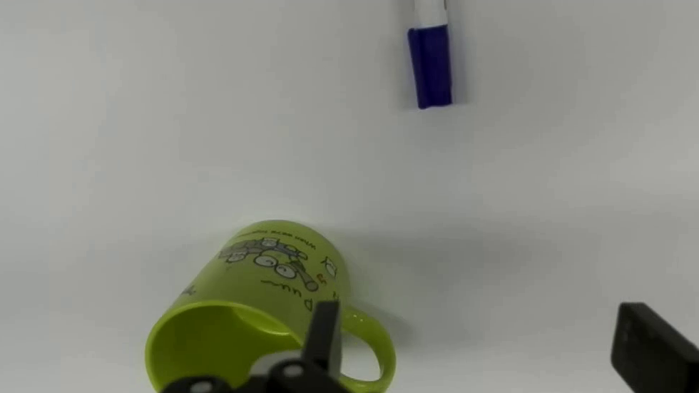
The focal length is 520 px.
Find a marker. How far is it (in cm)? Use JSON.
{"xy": [431, 66], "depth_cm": 26.7}
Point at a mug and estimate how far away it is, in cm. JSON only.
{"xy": [266, 267], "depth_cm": 26.1}
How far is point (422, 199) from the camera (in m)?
0.312
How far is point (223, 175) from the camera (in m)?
0.313
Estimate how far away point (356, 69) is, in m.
0.280
